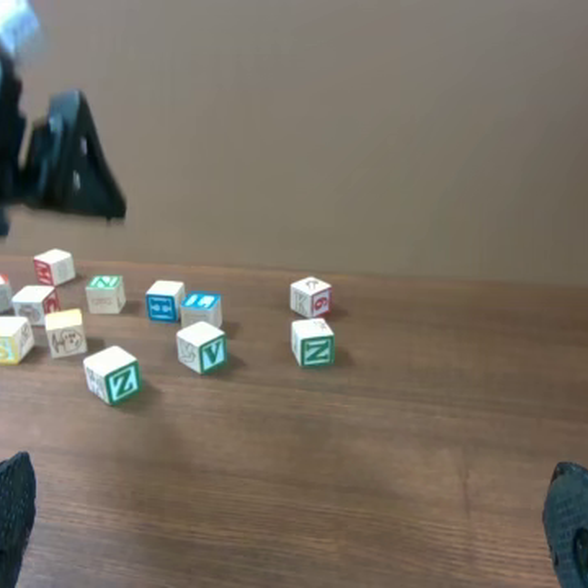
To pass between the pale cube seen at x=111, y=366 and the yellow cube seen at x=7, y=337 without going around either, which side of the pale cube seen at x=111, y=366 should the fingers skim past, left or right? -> left
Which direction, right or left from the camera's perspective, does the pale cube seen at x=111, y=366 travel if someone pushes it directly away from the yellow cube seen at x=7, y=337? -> right
